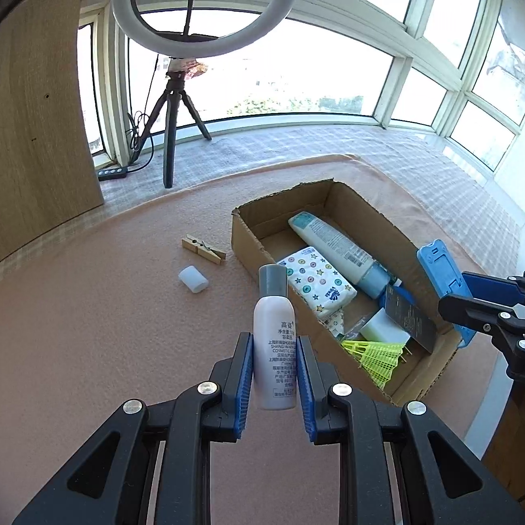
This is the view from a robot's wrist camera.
Operator: Which way would a fan aimed from the clothespin at the tissue pack push the air, right or left as seen by the camera?
Robot: right
Operator: Which way, left or right, is the correct direction to pan the camera to centre the yellow shuttlecock?
Robot: right
Operator: Suppose a fan blew on the yellow shuttlecock from the side that faces the centre of the picture. Which way would it get pushed, right or left?
Robot: right
Operator: Suppose the lens is sharp at the distance of the clothespin. Is the white bottle @ column 275, row 335 blurry from being in front of the focus or behind the focus?
Robot: in front of the focus
Operator: A time-of-flight sensor at the camera times light round trips. Which gives the shorter round trip: the white bottle @ column 275, row 335 or the clothespin?
Robot: the white bottle
Operator: If a printer prints this photo starting from its top edge, which of the white bottle @ column 275, row 335 or the clothespin gets printed first?
Robot: the clothespin
